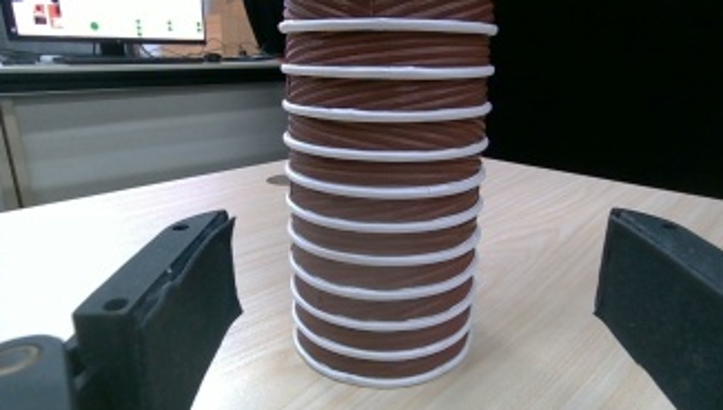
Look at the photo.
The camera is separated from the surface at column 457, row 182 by 18.6 cm.
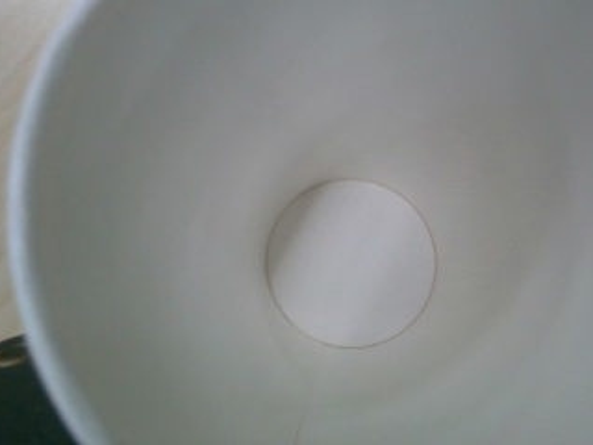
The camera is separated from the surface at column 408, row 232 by 14.0 cm.
